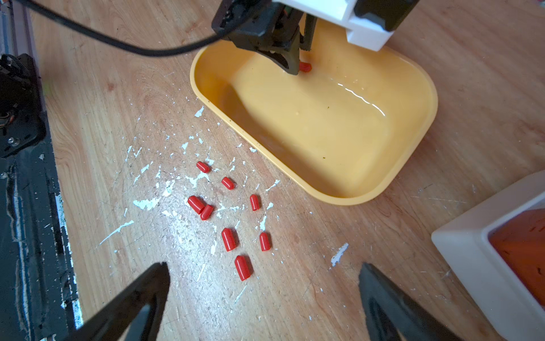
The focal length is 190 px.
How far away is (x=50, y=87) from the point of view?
0.344 meters

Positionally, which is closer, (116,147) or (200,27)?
(116,147)

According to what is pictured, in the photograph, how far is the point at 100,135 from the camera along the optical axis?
29.9 centimetres

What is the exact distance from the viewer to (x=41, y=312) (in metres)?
0.233

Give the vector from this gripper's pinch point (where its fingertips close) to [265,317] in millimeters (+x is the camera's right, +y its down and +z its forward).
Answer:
(-2, 98, 107)

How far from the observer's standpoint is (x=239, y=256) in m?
0.217

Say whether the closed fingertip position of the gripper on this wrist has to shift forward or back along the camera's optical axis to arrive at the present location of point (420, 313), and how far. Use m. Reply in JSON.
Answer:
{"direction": "back", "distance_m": 0.032}

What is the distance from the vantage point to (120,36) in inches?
14.21

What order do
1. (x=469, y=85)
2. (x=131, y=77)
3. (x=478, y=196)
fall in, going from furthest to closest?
(x=131, y=77)
(x=469, y=85)
(x=478, y=196)

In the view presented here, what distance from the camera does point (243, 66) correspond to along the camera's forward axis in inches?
11.59

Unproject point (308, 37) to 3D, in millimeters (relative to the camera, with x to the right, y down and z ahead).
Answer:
(47, -136, 216)

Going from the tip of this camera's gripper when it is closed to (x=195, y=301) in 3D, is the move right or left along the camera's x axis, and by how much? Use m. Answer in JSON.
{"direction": "left", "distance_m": 0.081}

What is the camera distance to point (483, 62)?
0.837 feet

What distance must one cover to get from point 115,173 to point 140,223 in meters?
0.085

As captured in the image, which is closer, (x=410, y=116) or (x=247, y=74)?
(x=410, y=116)

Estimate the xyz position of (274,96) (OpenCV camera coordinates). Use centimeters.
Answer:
(1.0, -9.6, 27.7)

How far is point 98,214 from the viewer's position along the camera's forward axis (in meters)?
0.260

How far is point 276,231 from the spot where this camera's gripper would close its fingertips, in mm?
132

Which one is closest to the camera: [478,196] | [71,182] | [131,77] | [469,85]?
[478,196]

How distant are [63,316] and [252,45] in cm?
35.9

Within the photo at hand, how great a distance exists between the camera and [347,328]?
0.191 meters

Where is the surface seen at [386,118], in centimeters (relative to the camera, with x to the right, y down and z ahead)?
(15.4, -5.8, 24.6)

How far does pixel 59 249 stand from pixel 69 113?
8.13 inches

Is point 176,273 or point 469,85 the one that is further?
point 469,85

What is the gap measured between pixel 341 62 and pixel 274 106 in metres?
0.105

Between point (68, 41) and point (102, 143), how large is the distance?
0.255 metres

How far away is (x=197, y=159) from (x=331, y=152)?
180mm
